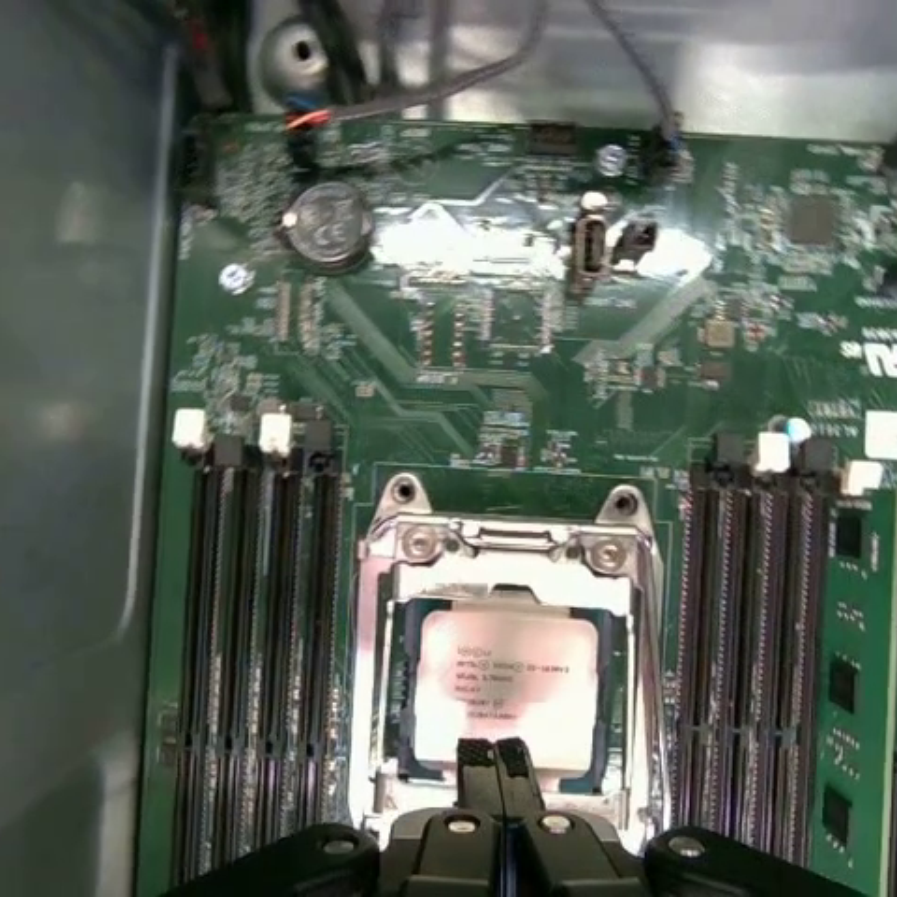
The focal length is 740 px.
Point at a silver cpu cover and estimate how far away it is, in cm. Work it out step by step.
Pixel: (511, 662)
Edges: (358, 651), (658, 666)
Size in the image = √((658 - 358)² + (666 - 651)²) = 300 px
True size ≈ 7.5 cm
Distance from the camera = focal length × true size / size in the image = 740 × 7.5 / 300 = 18.5 cm
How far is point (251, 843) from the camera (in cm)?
18.4
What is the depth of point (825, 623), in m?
0.178
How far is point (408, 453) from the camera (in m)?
0.188
